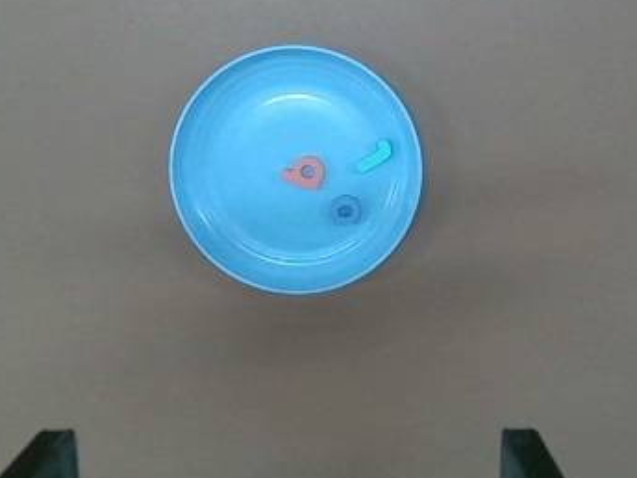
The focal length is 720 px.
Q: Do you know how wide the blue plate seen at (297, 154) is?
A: Approx. 196 millimetres
